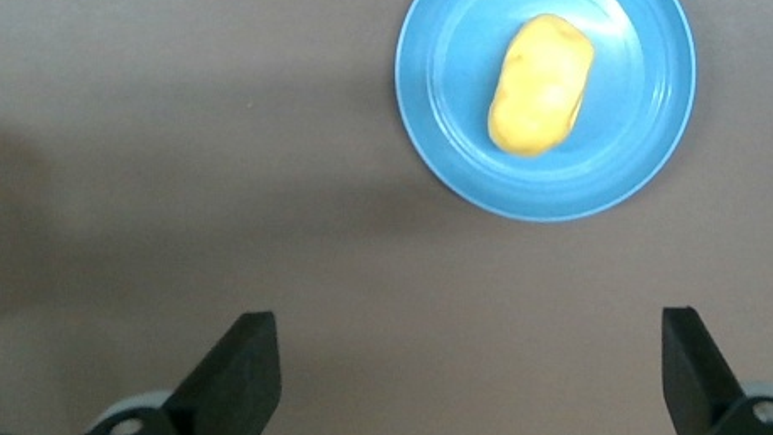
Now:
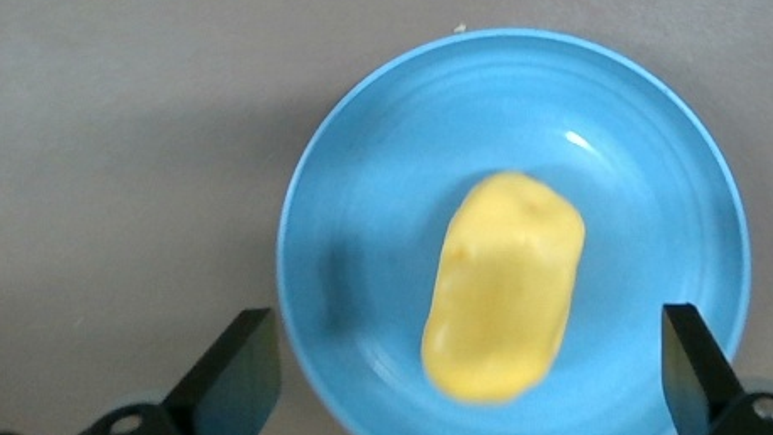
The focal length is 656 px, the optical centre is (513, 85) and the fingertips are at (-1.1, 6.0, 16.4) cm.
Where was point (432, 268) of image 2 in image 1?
[496, 74]
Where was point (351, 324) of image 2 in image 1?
[439, 113]
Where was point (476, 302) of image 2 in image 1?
[526, 87]
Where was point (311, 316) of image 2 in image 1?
[415, 104]
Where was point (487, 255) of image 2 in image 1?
[534, 58]
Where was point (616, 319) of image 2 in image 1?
[608, 120]
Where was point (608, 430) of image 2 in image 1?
[597, 189]
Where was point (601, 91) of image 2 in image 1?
out of view
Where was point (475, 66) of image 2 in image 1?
out of view
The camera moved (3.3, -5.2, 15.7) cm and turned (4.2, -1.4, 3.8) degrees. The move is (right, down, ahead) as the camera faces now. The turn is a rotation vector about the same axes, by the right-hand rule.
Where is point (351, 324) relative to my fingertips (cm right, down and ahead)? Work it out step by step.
In image 1: (439, 113)
Lens distortion: small
Corrected for the turn = (439, 113) rotated by (-4.2, 1.4, -3.8) degrees = (458, 166)
Parallax in y = 166 - 324 = -158 px
Pixels from centre = 166 - 85 = 81 px
Depth = (focal length * move down - pixels from centre * move ahead) / parallax = (656 * (-5.2) - 81 * 15.7) / (-158) = (-3411.2 - 1271.7) / (-158) = -4682.9 / (-158) = 29.6 cm
Right of the camera = (x - centre x) * depth / focal length = (351 - 513) * 29.6 / 656 = -7.3 cm
Down from the camera = (y - centre y) * depth / focal length = (324 - 85) * 29.6 / 656 = 10.8 cm
From the fingertips = (right, down, depth) - fingertips = (-7.3, 10.8, 29.6) - (-1.1, 6.0, 16.4) = (-6.2, 4.8, 13.2) cm
Between the fingers? no
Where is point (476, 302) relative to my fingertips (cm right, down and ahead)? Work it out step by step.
In image 1: (526, 87)
Lens distortion: small
Corrected for the turn = (526, 87) rotated by (-4.2, 1.4, -3.8) degrees = (544, 134)
Parallax in y = 134 - 302 = -168 px
Pixels from centre = 134 - 85 = 49 px
Depth = (focal length * move down - pixels from centre * move ahead) / parallax = (656 * (-5.2) - 49 * 15.7) / (-168) = (-3411.2 - 769.3) / (-168) = -4180.5 / (-168) = 24.9 cm
Right of the camera = (x - centre x) * depth / focal length = (476 - 513) * 24.9 / 656 = -1.4 cm
Down from the camera = (y - centre y) * depth / focal length = (302 - 85) * 24.9 / 656 = 8.2 cm
From the fingertips = (right, down, depth) - fingertips = (-1.4, 8.2, 24.9) - (-1.1, 6.0, 16.4) = (-0.3, 2.2, 8.5) cm
Between the fingers? no
